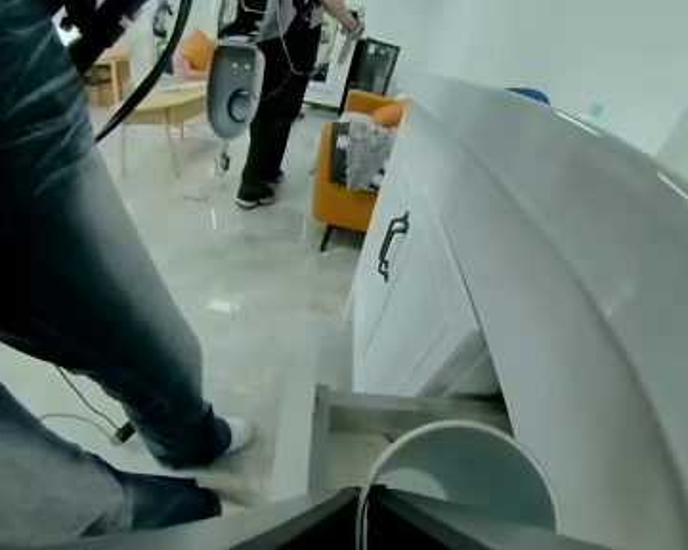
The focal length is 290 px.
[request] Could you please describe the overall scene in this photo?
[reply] This is a bright indoor room with a shiny pale floor, a white cabinet and counter on the right, and seating and a wooden table further back. Someone in jeans stands close by on the left, and another person in dark trousers stands in the background. A round, open-topped pale container is at the bottom, near the gripper.
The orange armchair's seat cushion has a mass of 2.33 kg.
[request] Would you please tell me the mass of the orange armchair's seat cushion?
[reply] The seat cushion of the orange armchair has a mass of 2.33 kg.
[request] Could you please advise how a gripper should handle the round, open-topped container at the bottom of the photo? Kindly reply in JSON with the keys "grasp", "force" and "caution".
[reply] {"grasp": "hold it by the rim or around the sides", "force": "gentle but secure", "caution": "keep it upright in case there is something inside"}
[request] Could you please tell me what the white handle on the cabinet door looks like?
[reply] The handle on the cabinet door is actually black or very dark, not white.
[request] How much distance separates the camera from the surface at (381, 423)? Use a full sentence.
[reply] The surface at (381, 423) appears at a camera distance of 23cm.
